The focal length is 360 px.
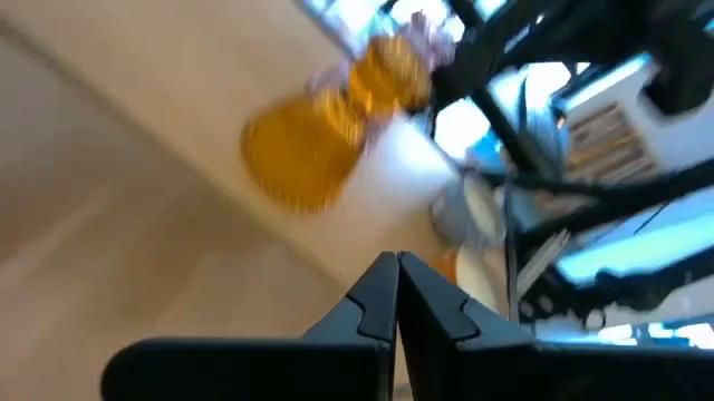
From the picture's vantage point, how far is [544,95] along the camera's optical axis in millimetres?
1304

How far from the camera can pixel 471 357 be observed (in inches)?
2.00

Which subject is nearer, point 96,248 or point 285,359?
point 285,359

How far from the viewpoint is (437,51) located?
210 mm

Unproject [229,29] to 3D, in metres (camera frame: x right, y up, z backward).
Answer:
(-0.083, 0.111, -0.227)

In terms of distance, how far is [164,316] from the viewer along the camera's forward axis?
0.27 meters

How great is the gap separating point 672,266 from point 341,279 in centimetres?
78.7

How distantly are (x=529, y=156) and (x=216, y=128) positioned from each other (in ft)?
2.94

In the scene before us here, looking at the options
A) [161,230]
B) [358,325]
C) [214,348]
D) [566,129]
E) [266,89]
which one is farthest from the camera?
[566,129]

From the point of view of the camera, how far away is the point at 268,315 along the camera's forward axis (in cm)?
32.2

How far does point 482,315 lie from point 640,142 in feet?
12.52

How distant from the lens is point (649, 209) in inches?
23.12

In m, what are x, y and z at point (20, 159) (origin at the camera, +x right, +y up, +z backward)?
(-0.234, 0.031, -0.246)

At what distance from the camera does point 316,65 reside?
0.906 feet

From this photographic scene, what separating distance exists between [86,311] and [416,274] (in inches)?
9.88

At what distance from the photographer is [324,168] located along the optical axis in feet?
0.65

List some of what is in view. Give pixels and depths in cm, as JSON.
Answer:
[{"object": "amber holder", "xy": [334, 123], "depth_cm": 18.8}]

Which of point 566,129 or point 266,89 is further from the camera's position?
point 566,129
